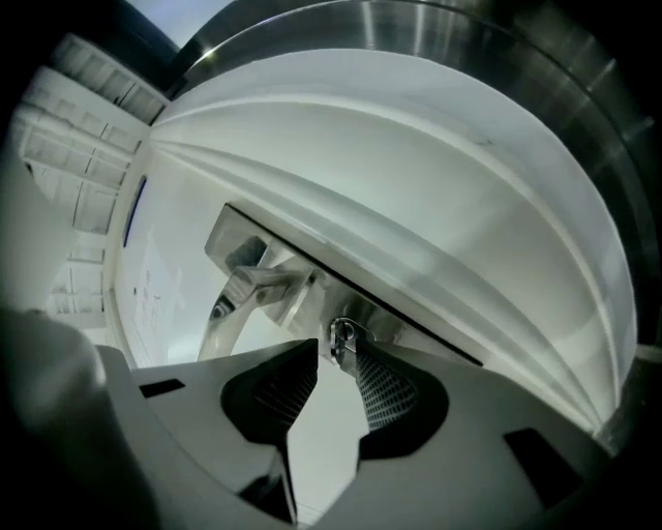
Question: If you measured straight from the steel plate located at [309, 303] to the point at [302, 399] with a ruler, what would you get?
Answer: 7.4 cm

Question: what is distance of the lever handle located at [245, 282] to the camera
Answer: 8.7 cm

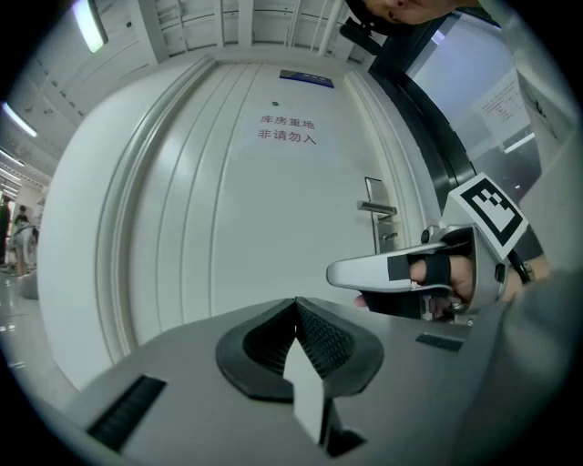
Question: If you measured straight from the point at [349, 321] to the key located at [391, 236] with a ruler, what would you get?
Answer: 39.7 cm

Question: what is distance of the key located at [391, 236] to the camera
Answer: 36.1 cm

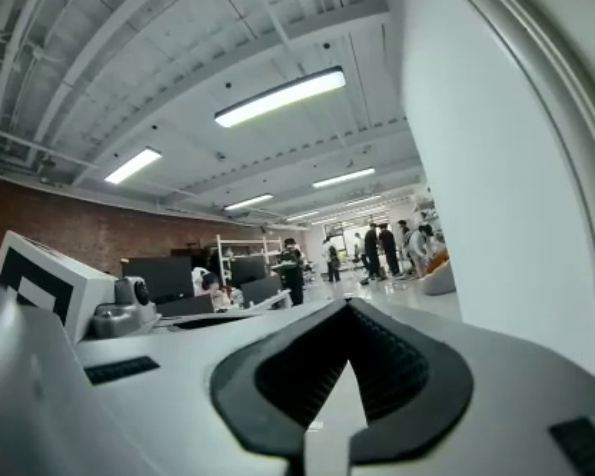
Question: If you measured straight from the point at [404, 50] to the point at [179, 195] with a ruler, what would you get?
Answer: 422.2 cm

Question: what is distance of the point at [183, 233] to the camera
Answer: 426.3 cm

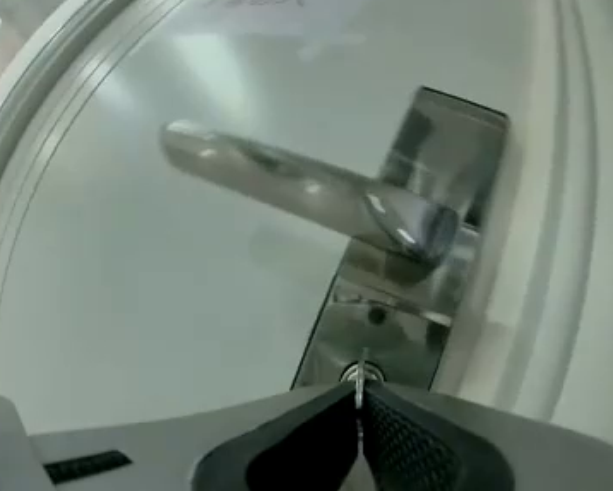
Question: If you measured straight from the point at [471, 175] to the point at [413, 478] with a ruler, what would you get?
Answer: 14.6 cm

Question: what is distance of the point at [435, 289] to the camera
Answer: 10.9 cm

